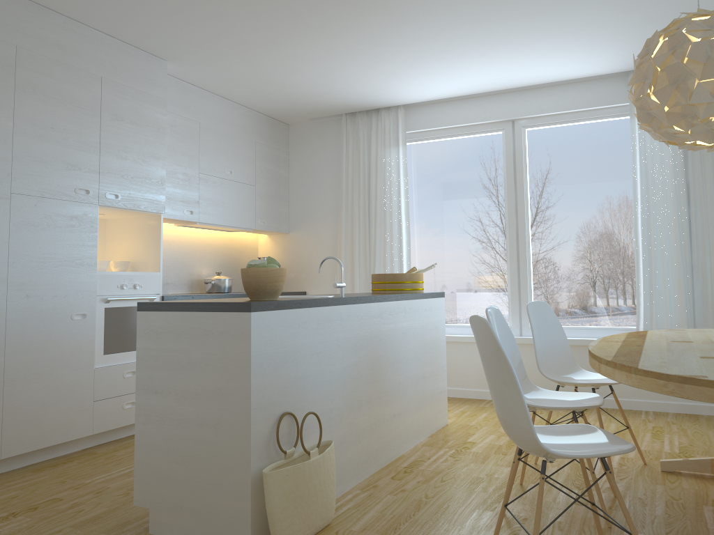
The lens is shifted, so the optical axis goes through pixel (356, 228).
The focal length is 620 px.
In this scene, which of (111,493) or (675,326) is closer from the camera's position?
(111,493)

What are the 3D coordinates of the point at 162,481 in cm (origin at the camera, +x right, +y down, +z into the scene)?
(-80, 104, 253)

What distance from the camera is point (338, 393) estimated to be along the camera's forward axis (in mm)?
3006

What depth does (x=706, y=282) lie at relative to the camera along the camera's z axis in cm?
463

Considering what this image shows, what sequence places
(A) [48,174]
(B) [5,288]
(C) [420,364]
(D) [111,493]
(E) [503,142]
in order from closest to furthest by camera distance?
(D) [111,493] → (B) [5,288] → (A) [48,174] → (C) [420,364] → (E) [503,142]

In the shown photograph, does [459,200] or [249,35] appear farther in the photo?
[459,200]

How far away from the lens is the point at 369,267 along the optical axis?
19.3ft

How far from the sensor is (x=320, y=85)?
17.2ft

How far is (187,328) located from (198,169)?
2864 mm

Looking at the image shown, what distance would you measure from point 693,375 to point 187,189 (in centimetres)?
407

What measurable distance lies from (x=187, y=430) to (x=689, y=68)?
2.54 meters

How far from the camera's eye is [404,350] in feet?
12.5

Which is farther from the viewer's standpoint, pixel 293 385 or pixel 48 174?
pixel 48 174

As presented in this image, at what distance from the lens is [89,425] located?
3839 mm

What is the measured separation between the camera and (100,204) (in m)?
4.00

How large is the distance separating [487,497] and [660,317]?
2549mm

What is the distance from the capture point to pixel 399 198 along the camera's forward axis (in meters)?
5.80

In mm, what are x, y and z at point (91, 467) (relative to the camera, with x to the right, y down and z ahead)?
(-1506, 1355, 3503)

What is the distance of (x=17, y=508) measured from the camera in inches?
112

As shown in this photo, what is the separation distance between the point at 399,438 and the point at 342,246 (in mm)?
2638

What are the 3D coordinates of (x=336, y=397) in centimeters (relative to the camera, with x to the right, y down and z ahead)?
(-10, 82, 298)

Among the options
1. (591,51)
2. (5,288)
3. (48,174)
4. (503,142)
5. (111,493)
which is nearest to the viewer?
(111,493)

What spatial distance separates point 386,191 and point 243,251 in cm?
163
